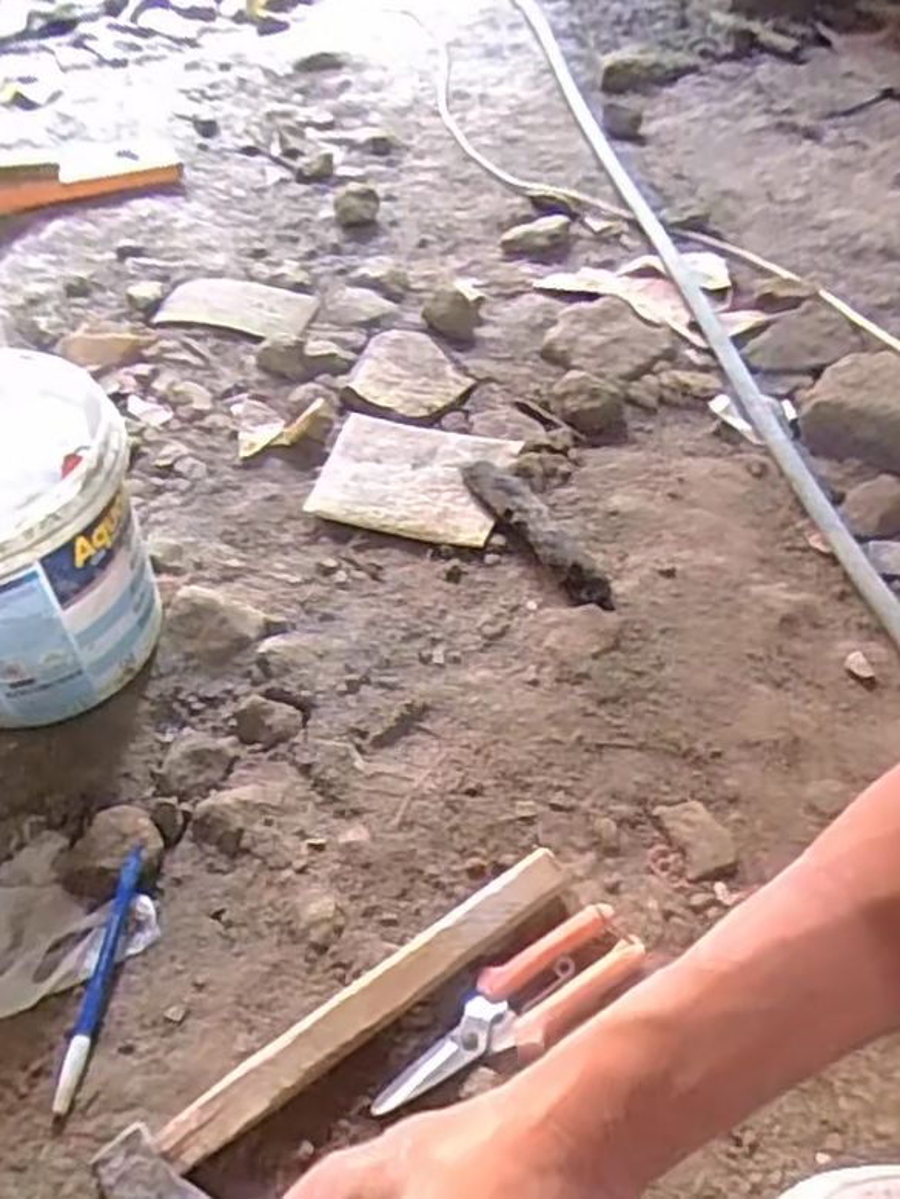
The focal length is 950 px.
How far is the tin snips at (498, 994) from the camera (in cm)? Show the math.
Edge pixels: (372, 1118), (624, 937)
Actual span across the view ≈ 17.9 cm
Apparent span = √((624 - 372)² + (1118 - 937)²) = 310 px
Distance from the camera = focal length · actual span / apparent span = 950 · 17.9 / 310 = 54.9 cm
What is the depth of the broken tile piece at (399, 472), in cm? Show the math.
Edge pixels: (310, 491), (493, 524)
Actual span across the view ≈ 16.5 cm
Apparent span = √((493 - 310)² + (524 - 491)²) = 186 px
Distance from the camera = focal length · actual span / apparent span = 950 · 16.5 / 186 = 84.3 cm
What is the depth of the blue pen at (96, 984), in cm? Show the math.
Edge pixels: (141, 847), (57, 1121)
Actual span across the view ≈ 16.8 cm
Apparent span = √((141 - 57)² + (1121 - 847)²) = 287 px
Distance from the camera = focal length · actual span / apparent span = 950 · 16.8 / 287 = 55.6 cm
